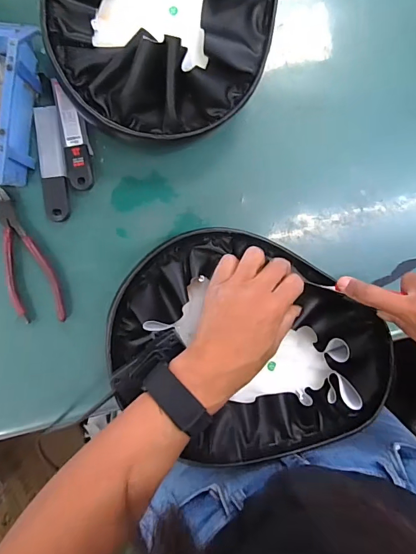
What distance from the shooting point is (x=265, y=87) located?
436 mm

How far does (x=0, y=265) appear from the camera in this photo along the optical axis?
1.446ft

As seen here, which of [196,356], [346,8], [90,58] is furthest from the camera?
[346,8]

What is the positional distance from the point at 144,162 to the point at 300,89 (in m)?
0.207

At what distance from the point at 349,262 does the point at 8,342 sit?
0.397 m

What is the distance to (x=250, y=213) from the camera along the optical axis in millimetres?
460

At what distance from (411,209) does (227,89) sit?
0.876 feet

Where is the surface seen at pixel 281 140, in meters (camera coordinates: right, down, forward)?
(0.088, -0.165, 0.449)

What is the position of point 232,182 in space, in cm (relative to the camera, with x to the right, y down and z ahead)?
(2.9, -11.3, 45.3)

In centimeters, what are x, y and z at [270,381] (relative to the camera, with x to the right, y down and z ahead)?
(6.4, 10.5, 41.1)

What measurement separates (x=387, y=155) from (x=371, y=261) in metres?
0.132

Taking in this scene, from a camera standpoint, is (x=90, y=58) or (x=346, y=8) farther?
(x=346, y=8)

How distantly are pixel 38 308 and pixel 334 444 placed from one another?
0.343 metres

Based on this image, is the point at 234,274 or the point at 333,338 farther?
the point at 333,338

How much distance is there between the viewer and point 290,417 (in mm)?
407

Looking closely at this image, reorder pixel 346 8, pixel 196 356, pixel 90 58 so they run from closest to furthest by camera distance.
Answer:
pixel 196 356 → pixel 90 58 → pixel 346 8

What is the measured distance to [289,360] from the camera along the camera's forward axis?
41.4cm

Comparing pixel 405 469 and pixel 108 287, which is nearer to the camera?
pixel 405 469

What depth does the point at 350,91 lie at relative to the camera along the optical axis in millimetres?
448

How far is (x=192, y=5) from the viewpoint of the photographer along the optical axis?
37.6 centimetres

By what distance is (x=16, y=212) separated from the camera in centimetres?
43.7

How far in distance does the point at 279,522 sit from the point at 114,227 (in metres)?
0.320

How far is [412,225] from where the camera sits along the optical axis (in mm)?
464
